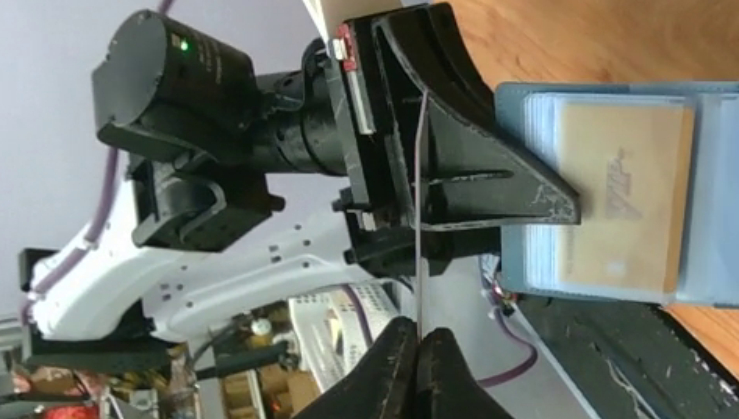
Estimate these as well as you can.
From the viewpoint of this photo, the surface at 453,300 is 79.2 cm away.
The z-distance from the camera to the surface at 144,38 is 32.4 cm.
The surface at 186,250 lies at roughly 43.9 cm from the camera.
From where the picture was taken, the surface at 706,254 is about 27.1 cm away.
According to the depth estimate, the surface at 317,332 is 129.0 cm from the camera.
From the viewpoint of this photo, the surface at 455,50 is 32.0 cm away.
